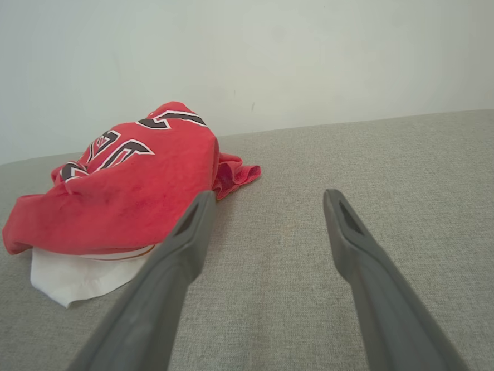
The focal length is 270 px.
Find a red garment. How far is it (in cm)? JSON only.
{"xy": [118, 198], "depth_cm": 17.9}
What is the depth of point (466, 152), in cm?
30.0
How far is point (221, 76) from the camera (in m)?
0.563
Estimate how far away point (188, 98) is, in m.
0.590
